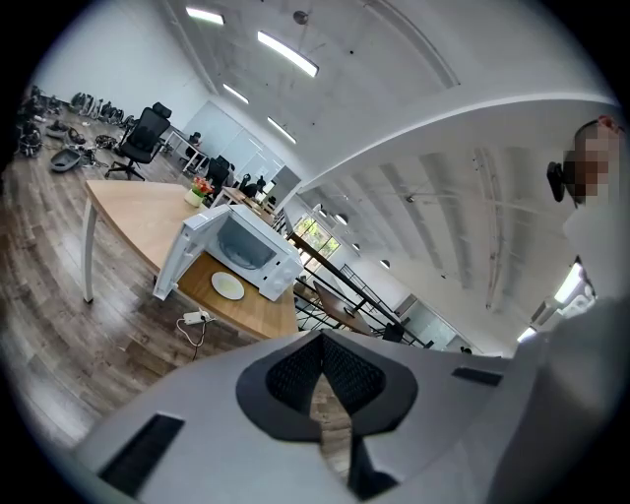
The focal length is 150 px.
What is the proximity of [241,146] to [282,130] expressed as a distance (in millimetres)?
1598

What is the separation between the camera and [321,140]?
397.5 centimetres

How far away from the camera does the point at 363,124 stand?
96.98 inches

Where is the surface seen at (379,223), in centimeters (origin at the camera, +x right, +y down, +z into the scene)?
(244.3, -120.4, 557.6)

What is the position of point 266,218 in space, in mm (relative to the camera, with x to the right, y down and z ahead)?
(-914, -646, 2527)

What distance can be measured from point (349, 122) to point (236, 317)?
4017 millimetres

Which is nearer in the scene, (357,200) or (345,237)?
(357,200)

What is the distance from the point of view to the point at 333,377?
90 mm

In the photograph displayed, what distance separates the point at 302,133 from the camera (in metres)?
4.251

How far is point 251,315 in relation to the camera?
55.1cm

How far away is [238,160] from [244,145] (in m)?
0.592

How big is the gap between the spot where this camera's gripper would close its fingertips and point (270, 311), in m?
0.646

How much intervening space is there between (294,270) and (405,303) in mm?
7396

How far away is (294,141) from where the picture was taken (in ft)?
12.899

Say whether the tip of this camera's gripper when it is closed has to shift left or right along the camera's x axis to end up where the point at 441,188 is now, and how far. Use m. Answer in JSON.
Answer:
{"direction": "right", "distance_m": 2.471}

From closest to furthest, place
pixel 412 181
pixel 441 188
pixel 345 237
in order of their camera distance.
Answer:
pixel 441 188
pixel 412 181
pixel 345 237

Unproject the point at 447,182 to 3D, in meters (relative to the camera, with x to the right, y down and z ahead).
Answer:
(2.450, -1.359, 2.119)

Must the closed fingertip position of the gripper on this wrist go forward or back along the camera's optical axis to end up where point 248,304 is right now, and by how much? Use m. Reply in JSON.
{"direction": "forward", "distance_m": 0.480}

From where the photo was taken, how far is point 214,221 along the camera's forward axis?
16.63 inches

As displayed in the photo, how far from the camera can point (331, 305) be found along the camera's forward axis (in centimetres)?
152.9

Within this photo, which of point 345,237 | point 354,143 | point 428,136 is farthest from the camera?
point 345,237

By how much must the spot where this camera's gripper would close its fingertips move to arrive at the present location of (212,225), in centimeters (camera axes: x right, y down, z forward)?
(-36.7, -15.0, 33.1)

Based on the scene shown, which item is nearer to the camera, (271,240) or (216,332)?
(271,240)

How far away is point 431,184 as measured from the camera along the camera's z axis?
2.469 metres

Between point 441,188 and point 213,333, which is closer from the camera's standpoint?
point 213,333

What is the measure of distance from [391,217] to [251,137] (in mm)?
5522

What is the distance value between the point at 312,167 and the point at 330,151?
54.07 inches
